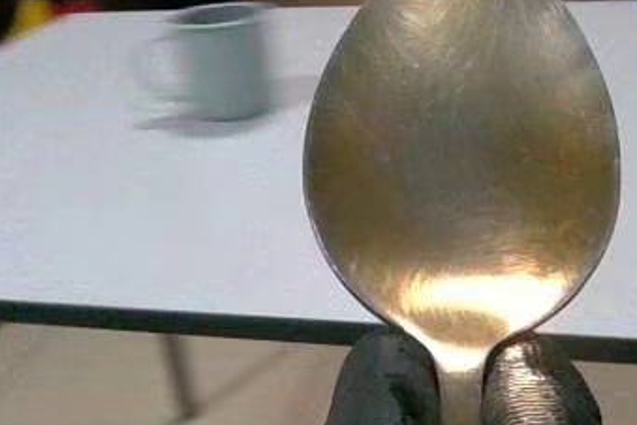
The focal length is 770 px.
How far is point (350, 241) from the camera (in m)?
0.12
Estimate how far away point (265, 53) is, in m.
0.59
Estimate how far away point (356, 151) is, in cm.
11.6
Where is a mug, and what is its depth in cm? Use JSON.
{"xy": [211, 51], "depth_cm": 56.3}
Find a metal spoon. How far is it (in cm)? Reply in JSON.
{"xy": [461, 141], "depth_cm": 11.3}
